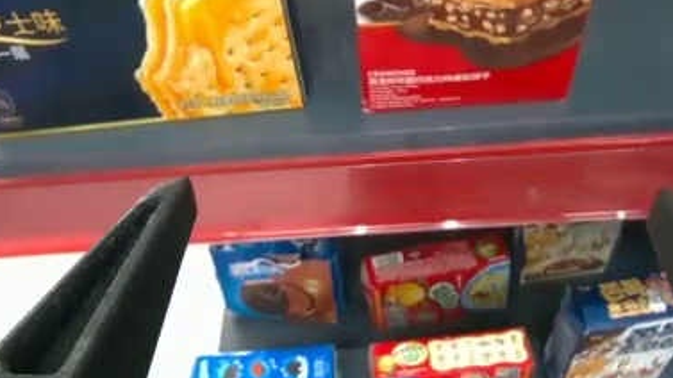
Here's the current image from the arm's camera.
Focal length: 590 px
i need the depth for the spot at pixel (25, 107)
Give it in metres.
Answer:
0.286 meters
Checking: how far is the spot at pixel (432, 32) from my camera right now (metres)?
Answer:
0.244 meters
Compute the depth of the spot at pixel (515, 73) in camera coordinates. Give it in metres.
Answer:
0.260 meters
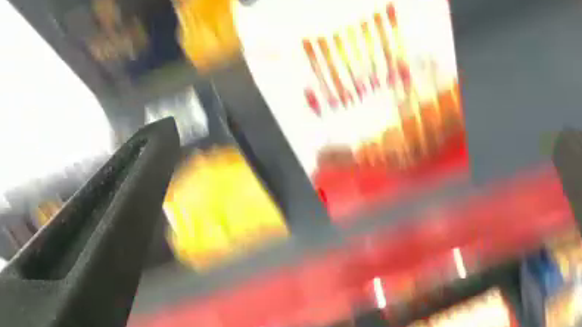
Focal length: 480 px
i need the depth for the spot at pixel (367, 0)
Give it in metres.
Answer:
0.202 meters
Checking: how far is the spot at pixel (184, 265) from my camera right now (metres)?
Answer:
0.325 meters
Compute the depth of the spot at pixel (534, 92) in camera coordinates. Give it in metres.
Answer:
0.326 meters
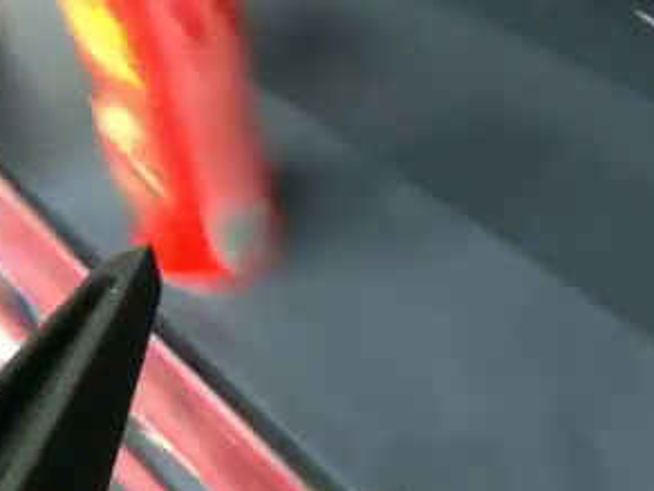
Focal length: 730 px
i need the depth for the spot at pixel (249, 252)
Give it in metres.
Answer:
0.350 meters
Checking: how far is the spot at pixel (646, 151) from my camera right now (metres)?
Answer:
0.423 meters
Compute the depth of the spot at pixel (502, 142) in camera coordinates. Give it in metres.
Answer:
0.428 meters
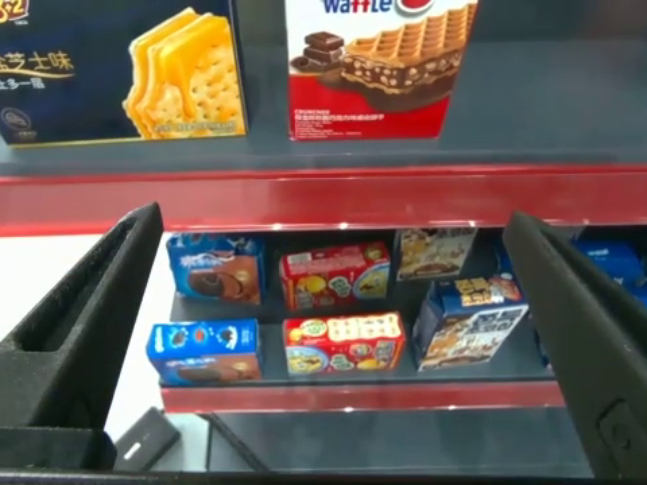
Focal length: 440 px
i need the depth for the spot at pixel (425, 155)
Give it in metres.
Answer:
0.279 meters
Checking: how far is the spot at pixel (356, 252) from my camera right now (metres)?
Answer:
0.612 meters
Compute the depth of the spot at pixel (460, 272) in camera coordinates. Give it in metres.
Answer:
0.654 meters
